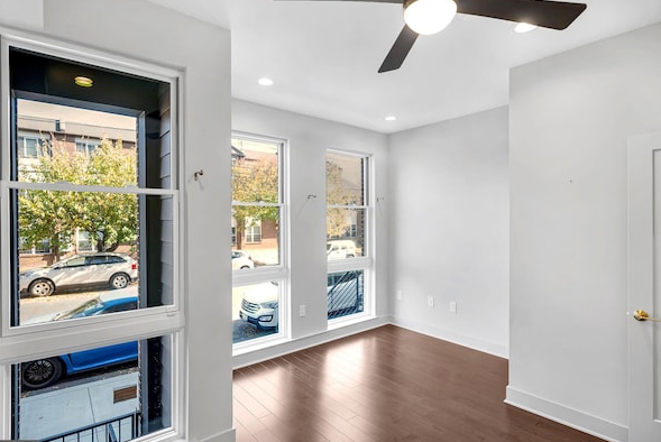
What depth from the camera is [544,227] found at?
279 centimetres

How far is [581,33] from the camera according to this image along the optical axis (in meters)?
2.43

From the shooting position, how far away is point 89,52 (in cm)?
191

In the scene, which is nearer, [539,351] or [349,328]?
[539,351]

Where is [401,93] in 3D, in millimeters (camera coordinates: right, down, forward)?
(696, -1261, 3535)

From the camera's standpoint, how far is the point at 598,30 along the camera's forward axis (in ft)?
7.87

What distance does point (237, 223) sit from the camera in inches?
147

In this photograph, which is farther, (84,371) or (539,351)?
(539,351)

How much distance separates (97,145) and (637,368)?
11.9 ft

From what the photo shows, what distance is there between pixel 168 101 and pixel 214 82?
0.32 meters

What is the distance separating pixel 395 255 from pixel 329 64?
302 cm

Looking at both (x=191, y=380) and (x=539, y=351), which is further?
(x=539, y=351)

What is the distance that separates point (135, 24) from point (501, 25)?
2.23 meters

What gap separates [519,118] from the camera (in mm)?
2944

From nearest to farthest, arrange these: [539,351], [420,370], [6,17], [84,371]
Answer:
[6,17] → [84,371] → [539,351] → [420,370]

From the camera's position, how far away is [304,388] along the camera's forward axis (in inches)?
125

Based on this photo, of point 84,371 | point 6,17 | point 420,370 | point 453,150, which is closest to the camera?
point 6,17

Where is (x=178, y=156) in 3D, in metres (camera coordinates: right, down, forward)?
(-0.96, -0.41, 2.20)

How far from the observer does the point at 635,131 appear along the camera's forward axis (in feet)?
7.85

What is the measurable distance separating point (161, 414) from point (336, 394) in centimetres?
145

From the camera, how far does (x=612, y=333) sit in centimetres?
248

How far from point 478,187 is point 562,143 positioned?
1.52 metres

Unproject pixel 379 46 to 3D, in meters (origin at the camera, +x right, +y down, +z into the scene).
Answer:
(0.35, -1.25, 2.56)
